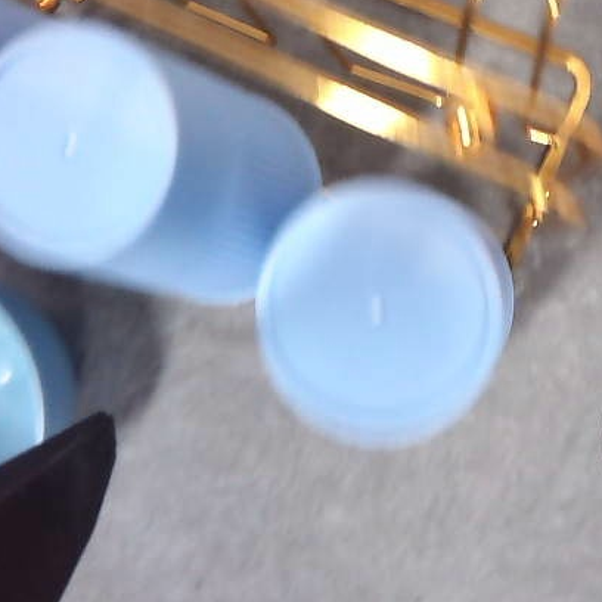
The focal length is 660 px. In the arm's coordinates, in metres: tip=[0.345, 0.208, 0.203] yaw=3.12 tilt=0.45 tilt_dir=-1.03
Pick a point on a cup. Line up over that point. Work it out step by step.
Cup: at (385, 289)
Spot straight below the gripper: (393, 404)
Offset right in the image ≈ -0.003 m
Offset up in the image ≈ 0.026 m
Image right, in the arm's axes = (cos(yaw), sin(yaw)) = (cos(3.12), sin(3.12)) = (-1.000, 0.022)
Image up, in the arm's axes = (-sin(yaw), cos(yaw)) = (-0.022, -1.000)
Move = offset right × image right + offset up × image up = -0.003 × (-1.000, 0.022) + 0.026 × (-0.022, -1.000) = (0.002, -0.026) m
Goal = tip + move = (0.345, 0.208) + (0.002, -0.026) = (0.347, 0.182) m
Length of the move = √(0.002² + (-0.026)²) = 0.026 m
Already lined up (within 0.02 m)? 0.026 ≥ 0.02, so no
